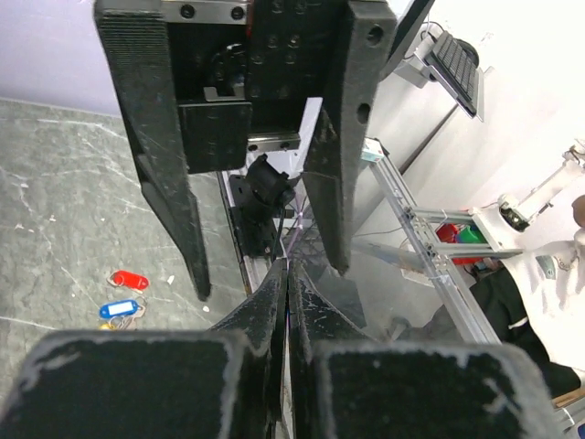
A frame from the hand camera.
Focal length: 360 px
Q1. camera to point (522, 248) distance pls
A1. Approximately 41.5 inches.

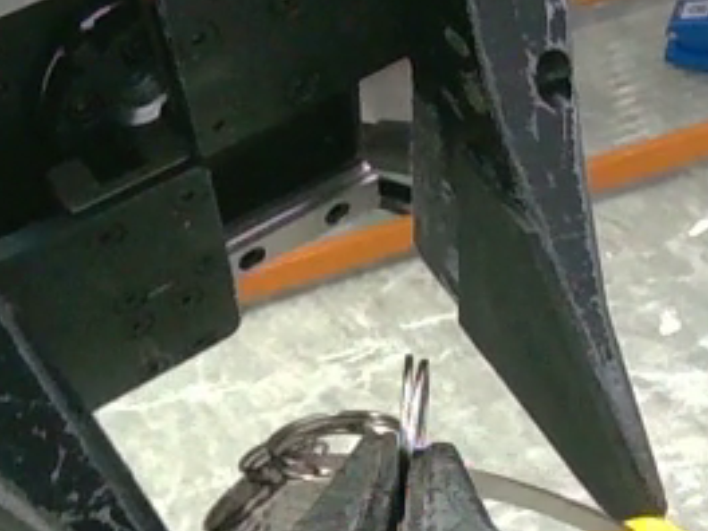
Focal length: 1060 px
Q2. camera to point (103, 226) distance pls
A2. Approximately 6.6 inches.

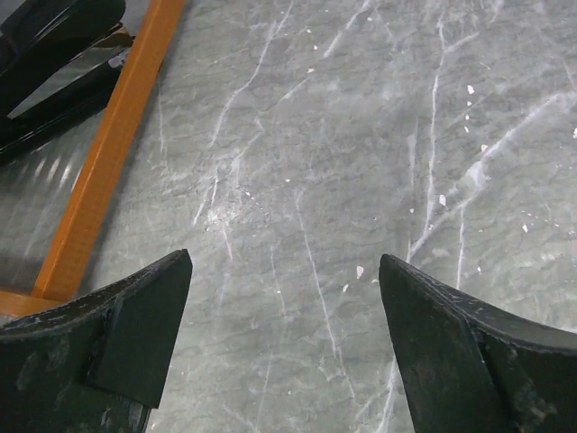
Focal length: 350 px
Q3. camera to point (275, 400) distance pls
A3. Approximately 7.5 inches.

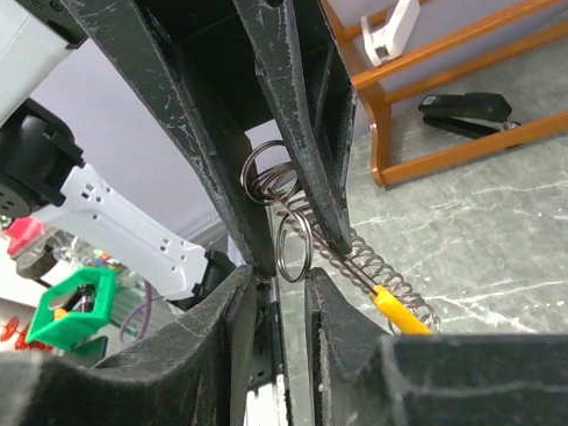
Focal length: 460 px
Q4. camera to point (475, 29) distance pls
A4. Approximately 19.3 inches.

